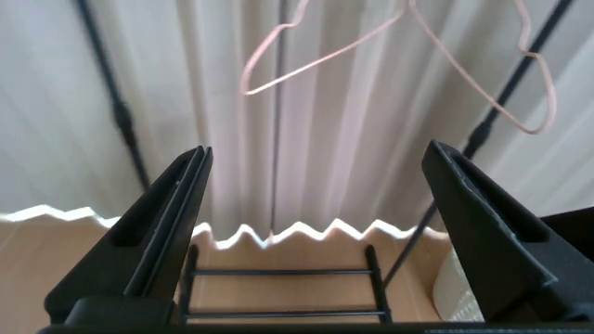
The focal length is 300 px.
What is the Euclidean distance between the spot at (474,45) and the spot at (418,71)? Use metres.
about 0.164m
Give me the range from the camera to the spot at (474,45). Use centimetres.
about 80.6cm
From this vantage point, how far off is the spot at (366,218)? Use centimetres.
about 131.6cm
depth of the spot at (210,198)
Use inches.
about 44.5in
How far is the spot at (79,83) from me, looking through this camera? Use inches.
about 33.0in
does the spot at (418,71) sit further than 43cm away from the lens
yes
